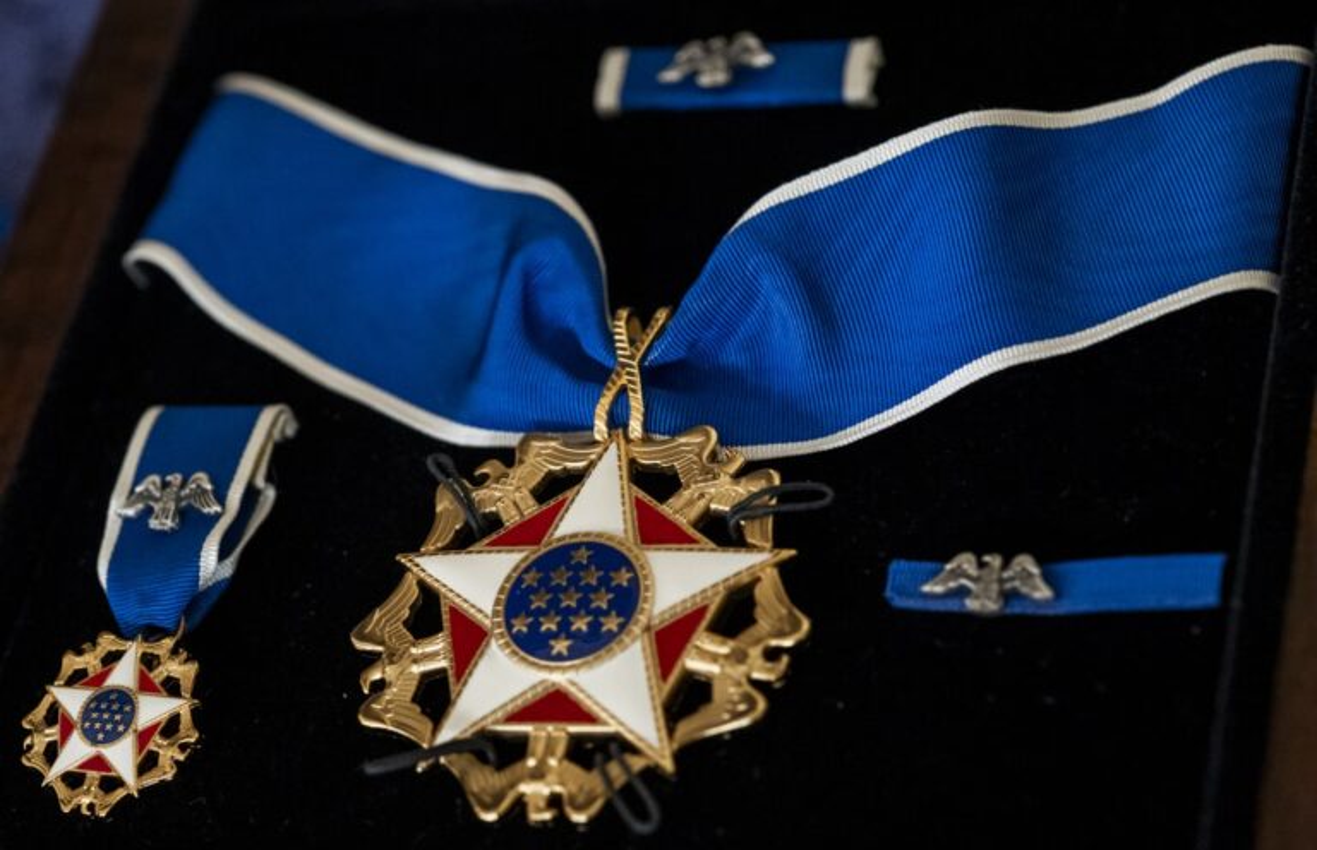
the medal's center medallion at pixel 573,602 measured width	2 centimetres.
grip width for the blue neck ribbon at pixel 770,295	3 centimetres.
the large medal at pixel 585,612 grasp width	5 centimetres.
measured depth of the gold suspension loop at pixel 628,371	35 centimetres.
